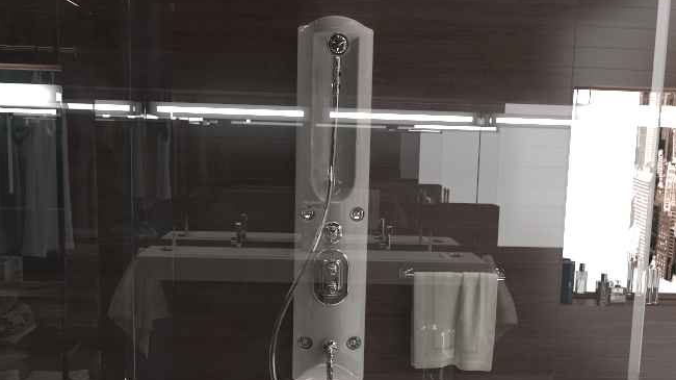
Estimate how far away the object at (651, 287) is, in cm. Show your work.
Opposite edges: (652, 264), (651, 304)
Actual size: about 17.5 cm
Size in the image = sqrt((652 - 651)^2 + (304 - 264)^2) = 40 px
Focal length: about 920 px
Depth = focal length * actual size / size in the image = 920 * 17.5 / 40 = 402.5 cm
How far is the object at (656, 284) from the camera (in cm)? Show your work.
Opposite edges: (657, 264), (655, 304)
Actual size: about 17.6 cm
Size in the image = sqrt((657 - 655)^2 + (304 - 264)^2) = 40 px
Depth = focal length * actual size / size in the image = 920 * 17.6 / 40 = 404.8 cm
